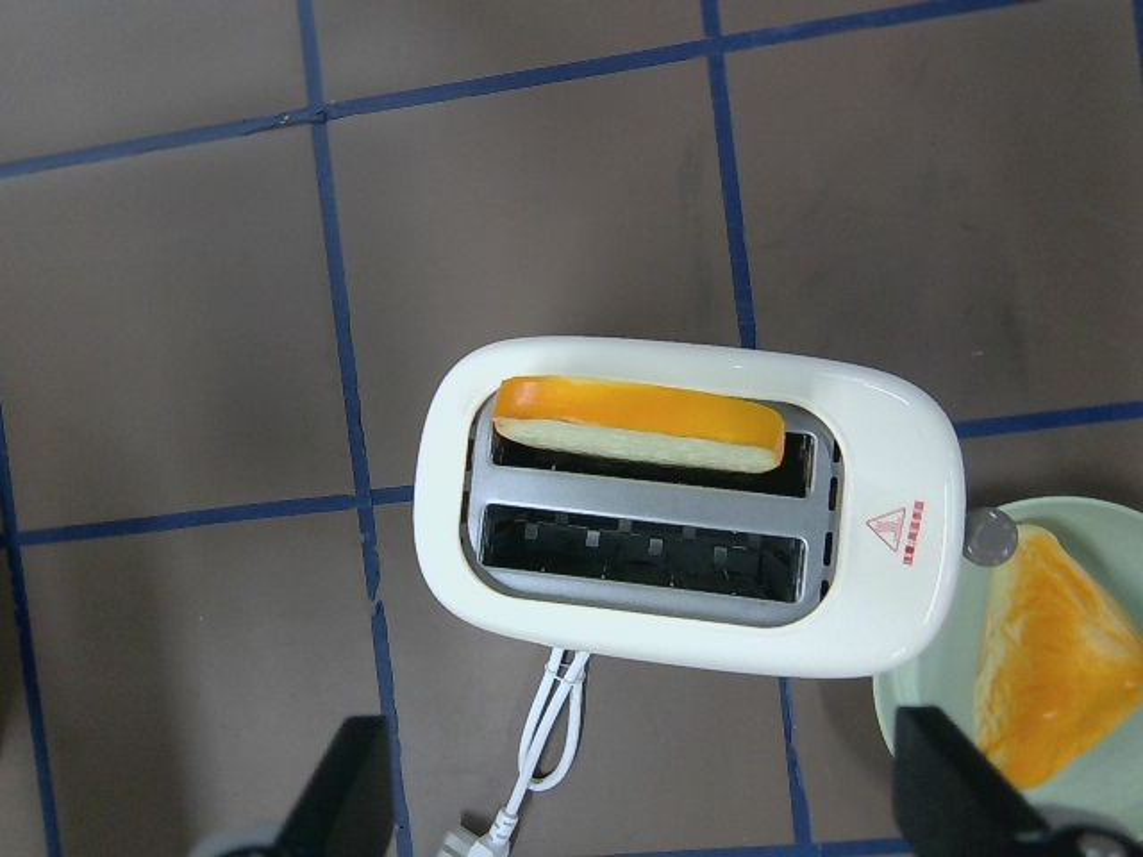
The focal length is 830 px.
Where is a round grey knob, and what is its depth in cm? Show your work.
Position in the image: (990, 531)
Edge pixels: (990, 507), (990, 565)
Size in pixels = 565 - 507 = 58 px
Real size: about 2.4 cm
Distance from the camera = focal length * real size / size in pixels = 830 * 2.4 / 58 = 34.3 cm
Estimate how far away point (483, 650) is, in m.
0.51
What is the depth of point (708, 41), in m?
0.48
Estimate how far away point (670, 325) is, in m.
0.49
